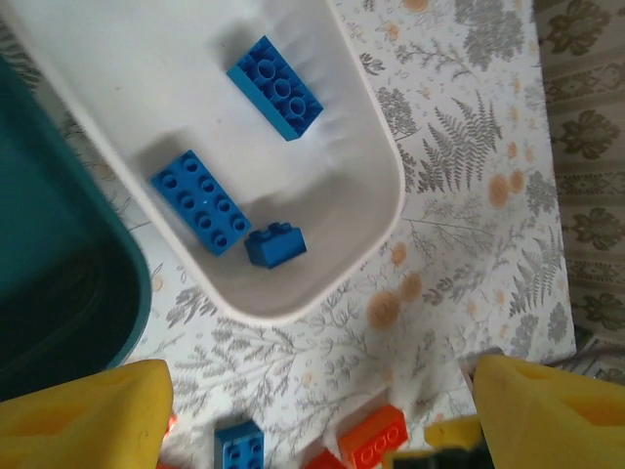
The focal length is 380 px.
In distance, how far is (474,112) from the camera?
418 millimetres

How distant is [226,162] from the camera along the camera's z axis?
0.27m

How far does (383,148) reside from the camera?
270 mm

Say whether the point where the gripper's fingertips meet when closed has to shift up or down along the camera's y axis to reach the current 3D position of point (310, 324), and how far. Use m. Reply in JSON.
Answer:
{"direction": "down", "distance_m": 0.040}

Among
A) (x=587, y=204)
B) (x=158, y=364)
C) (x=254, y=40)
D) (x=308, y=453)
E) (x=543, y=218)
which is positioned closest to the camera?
(x=158, y=364)

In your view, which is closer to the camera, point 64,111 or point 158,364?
point 158,364

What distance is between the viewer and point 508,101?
0.45 metres

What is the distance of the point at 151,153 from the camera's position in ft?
0.79

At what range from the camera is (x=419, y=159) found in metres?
0.38

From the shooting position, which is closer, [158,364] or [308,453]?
[158,364]

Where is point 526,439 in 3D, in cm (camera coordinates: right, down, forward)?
(4.0, 3.9, 7.2)

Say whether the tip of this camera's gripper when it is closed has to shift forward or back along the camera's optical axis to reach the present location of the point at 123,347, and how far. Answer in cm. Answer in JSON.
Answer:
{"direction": "forward", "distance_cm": 8.5}

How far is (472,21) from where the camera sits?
407 millimetres

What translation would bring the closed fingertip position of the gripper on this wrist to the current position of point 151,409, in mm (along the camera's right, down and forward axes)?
(-38, 4, -11)

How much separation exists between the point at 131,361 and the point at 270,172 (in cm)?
15.9

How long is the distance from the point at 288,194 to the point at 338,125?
6.5 cm

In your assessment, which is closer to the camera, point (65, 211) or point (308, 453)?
point (65, 211)

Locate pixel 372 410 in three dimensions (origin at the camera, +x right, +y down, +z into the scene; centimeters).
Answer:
(5.4, 16.8, 36.1)

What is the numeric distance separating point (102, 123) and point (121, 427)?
20.3cm

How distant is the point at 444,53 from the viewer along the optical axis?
1.270ft

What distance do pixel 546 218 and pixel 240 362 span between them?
1.487 ft

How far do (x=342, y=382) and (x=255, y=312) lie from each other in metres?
0.16

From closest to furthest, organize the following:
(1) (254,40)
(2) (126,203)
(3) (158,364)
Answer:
(3) (158,364), (2) (126,203), (1) (254,40)

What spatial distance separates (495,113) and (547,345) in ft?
1.11

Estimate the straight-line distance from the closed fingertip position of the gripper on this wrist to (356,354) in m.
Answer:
0.27

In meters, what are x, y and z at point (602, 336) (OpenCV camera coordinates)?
(0.462, 0.164, 0.607)

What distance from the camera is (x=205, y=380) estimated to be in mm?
271
